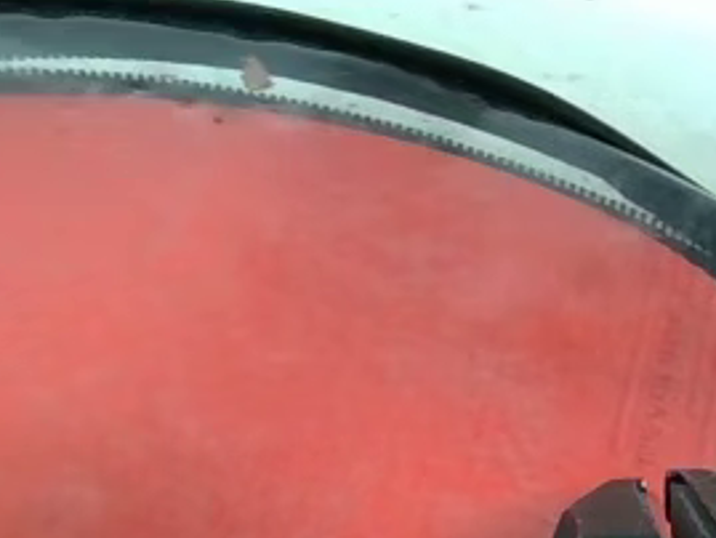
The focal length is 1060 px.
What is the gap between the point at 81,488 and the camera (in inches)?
4.27

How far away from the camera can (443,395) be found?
0.383 feet

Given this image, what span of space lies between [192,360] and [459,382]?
29mm

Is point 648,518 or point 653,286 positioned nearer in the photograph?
point 648,518

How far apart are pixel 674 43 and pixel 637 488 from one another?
0.135 metres

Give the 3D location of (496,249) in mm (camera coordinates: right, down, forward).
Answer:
(18, -2, 135)

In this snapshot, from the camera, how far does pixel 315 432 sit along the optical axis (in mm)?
112

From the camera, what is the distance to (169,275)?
0.128 meters

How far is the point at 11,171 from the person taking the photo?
5.43 inches

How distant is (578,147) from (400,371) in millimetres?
47

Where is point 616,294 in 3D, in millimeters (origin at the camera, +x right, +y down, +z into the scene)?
(33, 3, 130)

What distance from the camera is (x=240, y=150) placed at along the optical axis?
14.4cm

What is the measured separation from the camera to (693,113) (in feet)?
0.616

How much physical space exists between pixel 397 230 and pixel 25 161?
0.151 feet

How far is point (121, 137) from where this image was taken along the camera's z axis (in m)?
0.144

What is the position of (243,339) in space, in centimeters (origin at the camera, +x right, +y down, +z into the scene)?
(-1.3, 0.8, 12.1)

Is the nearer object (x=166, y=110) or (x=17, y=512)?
(x=17, y=512)

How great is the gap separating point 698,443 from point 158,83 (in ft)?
0.284

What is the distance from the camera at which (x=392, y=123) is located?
0.149 m

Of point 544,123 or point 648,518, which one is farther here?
point 544,123

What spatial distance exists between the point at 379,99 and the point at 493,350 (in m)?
0.046
